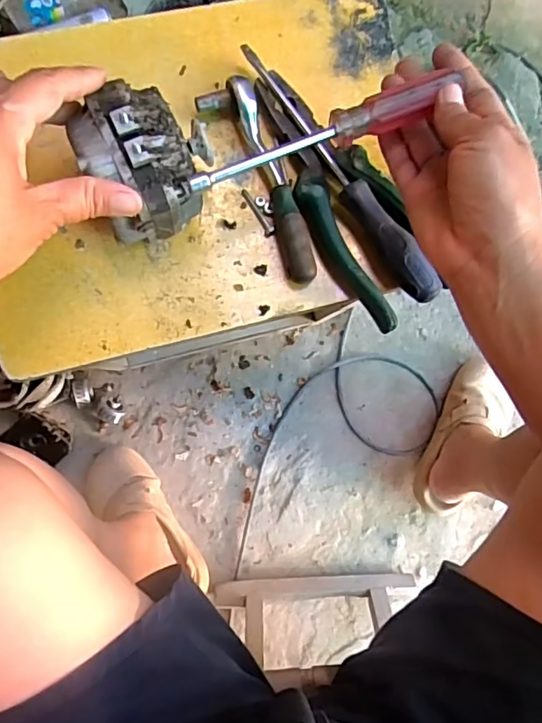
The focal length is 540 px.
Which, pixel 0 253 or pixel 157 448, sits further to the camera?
pixel 157 448

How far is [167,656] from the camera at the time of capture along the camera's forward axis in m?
0.387

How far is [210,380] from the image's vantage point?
808mm

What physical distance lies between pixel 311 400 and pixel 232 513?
20.5 cm

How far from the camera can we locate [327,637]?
2.604 ft

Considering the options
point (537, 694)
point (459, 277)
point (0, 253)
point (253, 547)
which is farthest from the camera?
point (253, 547)

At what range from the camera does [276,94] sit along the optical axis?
1.270 ft

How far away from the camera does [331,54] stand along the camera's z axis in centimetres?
40.6

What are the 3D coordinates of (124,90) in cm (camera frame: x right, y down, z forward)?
(-8.3, -15.4, 30.6)

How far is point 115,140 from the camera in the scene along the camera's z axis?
305mm

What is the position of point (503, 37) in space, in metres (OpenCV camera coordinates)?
(0.391, -0.546, 0.911)

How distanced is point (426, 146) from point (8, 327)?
30.2cm

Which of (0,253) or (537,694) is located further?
(537,694)

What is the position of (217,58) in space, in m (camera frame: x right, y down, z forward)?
(-0.039, -0.222, 0.396)

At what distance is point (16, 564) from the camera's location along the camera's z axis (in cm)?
32.4

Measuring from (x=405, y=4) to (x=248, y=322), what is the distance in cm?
82.2

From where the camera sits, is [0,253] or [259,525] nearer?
[0,253]

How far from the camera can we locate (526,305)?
281mm

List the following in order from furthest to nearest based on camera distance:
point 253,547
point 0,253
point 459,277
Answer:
1. point 253,547
2. point 459,277
3. point 0,253

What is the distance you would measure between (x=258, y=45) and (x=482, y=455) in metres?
0.513

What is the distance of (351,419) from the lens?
0.831m

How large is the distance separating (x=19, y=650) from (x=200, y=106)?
14.41 inches

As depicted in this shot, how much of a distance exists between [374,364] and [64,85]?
0.647 metres
